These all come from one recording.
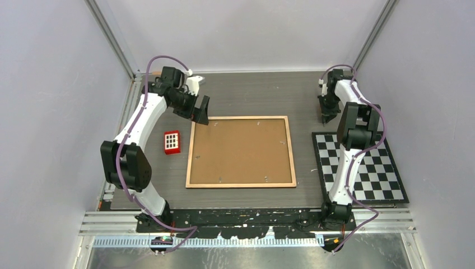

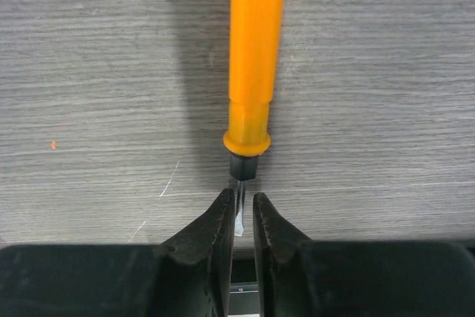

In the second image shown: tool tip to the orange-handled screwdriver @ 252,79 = 6.9 centimetres
